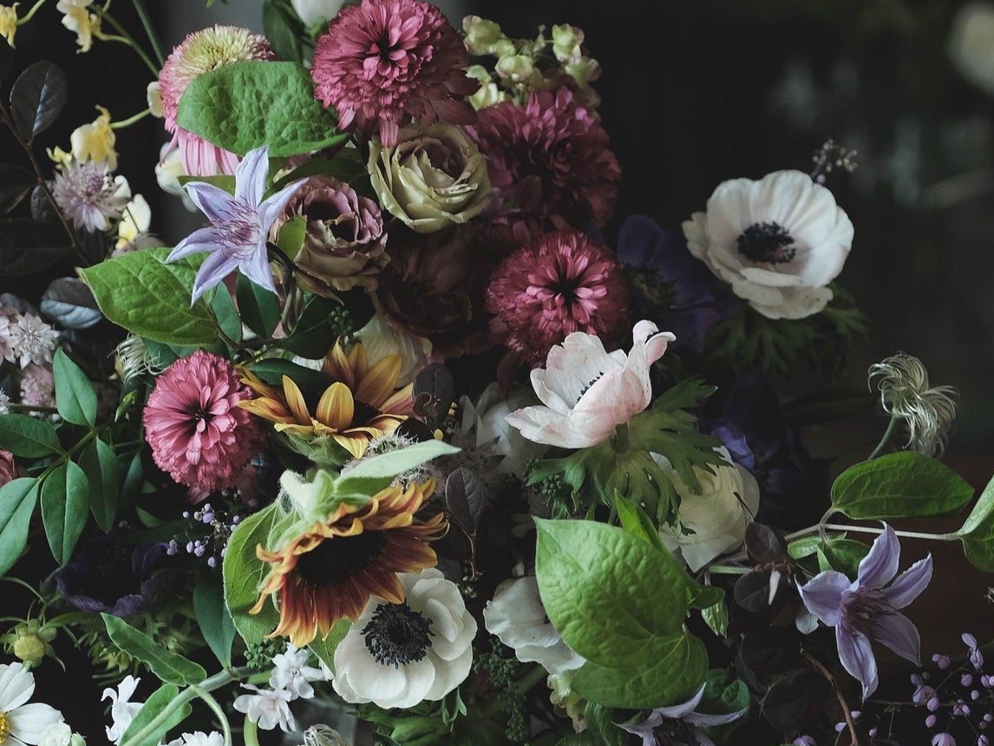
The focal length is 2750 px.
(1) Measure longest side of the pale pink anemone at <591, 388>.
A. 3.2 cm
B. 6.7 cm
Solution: B.
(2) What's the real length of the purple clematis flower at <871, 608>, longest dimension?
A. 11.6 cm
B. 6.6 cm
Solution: B.
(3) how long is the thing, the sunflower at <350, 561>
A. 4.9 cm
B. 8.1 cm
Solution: B.
